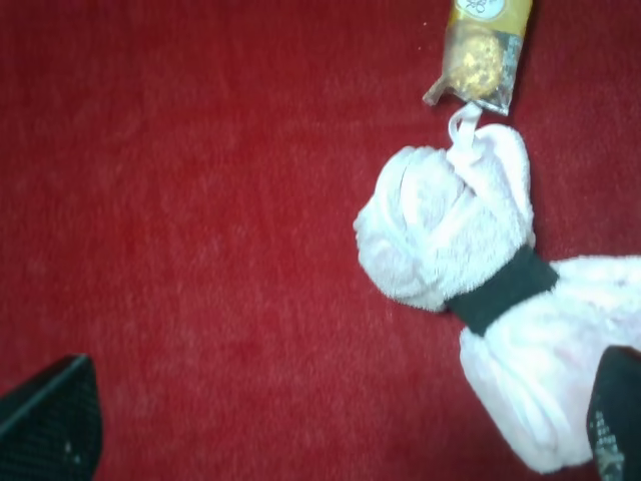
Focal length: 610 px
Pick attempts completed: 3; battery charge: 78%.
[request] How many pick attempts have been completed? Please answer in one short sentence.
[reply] 3 pick attempts have been completed.
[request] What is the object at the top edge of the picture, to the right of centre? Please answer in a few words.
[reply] A small snack packet
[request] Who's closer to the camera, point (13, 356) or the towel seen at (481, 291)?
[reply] the towel seen at (481, 291)
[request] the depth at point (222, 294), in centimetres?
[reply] 38.0 cm
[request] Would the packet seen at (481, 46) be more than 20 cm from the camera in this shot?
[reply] yes
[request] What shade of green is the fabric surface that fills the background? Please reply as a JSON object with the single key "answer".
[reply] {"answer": "The fabric surface is not green; it is deep red."}
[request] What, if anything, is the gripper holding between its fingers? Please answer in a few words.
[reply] Nothing; the fingers are apart
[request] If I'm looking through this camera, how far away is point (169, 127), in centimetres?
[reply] 38.9 cm
